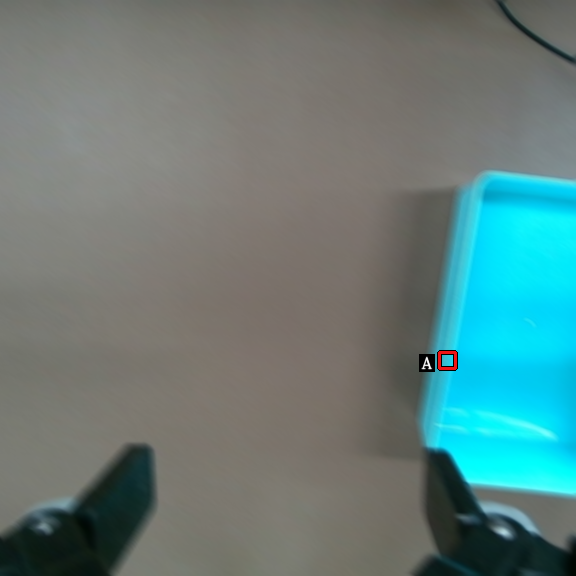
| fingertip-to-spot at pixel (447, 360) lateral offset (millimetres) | 137 right |
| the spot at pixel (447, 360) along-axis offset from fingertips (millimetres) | 296 |
